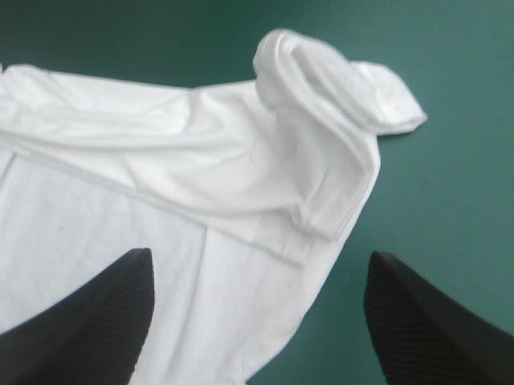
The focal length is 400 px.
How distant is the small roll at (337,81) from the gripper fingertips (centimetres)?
The small roll at (337,81) is located 25.5 centimeters from the end effector's fingertips.
